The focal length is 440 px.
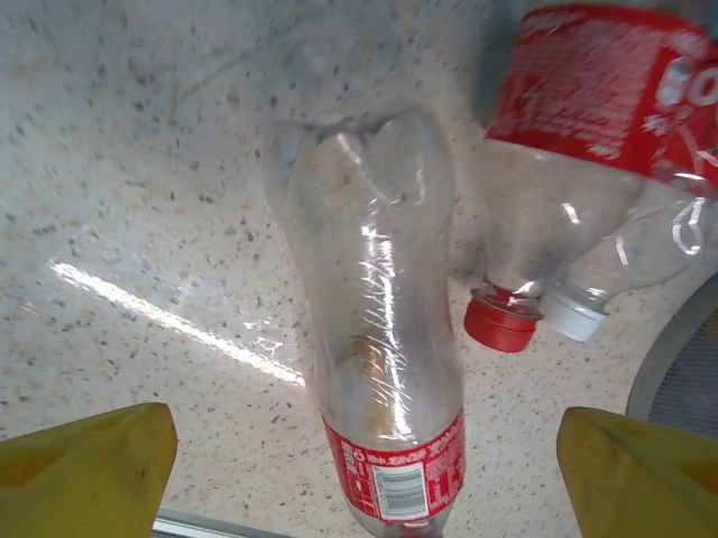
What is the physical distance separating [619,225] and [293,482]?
19.9 centimetres

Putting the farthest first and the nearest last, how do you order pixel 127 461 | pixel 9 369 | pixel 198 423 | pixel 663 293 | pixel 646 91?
1. pixel 663 293
2. pixel 198 423
3. pixel 9 369
4. pixel 646 91
5. pixel 127 461

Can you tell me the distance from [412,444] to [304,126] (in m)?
0.127

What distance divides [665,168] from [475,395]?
5.83 inches

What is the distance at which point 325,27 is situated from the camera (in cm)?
15.3

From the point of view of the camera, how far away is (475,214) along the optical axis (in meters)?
0.201

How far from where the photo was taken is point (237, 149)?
6.26 inches

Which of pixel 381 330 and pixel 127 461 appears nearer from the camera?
pixel 127 461

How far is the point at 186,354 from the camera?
0.182 metres

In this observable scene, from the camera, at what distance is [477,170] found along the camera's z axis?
0.193 m

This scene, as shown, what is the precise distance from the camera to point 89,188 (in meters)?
0.147

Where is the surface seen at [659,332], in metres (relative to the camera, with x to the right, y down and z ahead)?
(0.201, 0.043, 0.289)

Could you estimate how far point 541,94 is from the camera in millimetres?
144

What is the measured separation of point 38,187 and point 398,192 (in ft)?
0.388

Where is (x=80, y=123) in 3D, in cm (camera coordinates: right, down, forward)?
(-9.0, -4.7, 13.9)

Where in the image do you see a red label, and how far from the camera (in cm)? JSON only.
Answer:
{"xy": [438, 474], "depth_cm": 17.5}

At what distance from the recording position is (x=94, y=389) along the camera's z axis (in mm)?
175

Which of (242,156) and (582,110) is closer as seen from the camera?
(582,110)
